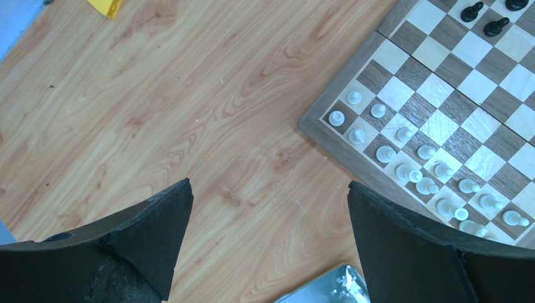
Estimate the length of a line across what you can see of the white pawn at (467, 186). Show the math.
True span: about 2.1 cm
Opposite edges: (458, 186), (479, 186)
Span in the image = 479 - 458 = 21 px
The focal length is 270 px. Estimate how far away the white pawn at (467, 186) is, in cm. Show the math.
Distance from the camera = focal length * true span / span in the image = 270 * 2.1 / 21 = 27.0 cm
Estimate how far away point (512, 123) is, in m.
0.291
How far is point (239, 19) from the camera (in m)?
0.369
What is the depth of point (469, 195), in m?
0.300
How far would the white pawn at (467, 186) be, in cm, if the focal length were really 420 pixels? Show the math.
Distance from the camera = focal length * true span / span in the image = 420 * 2.1 / 21 = 42.0 cm
